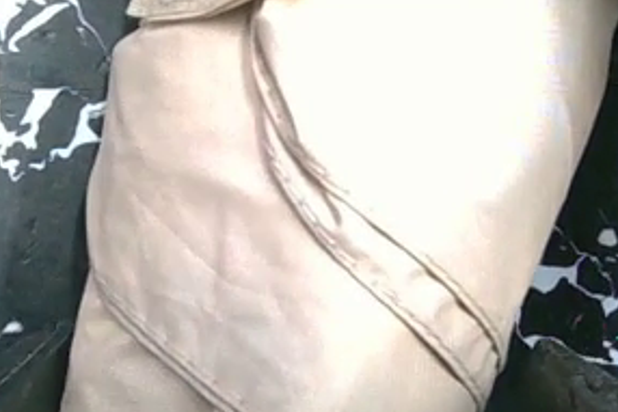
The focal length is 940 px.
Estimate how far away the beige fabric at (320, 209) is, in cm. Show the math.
True size ≈ 5.7 cm
Edge pixels: (98, 160), (536, 258)
Size in pixels = √((536 − 98)² + (258 − 160)²) = 449 px
Depth = focal length × true size / size in pixels = 940 × 5.7 / 449 = 11.9 cm
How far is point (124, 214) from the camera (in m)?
0.117
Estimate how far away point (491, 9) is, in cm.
11.2
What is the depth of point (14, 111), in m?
0.149
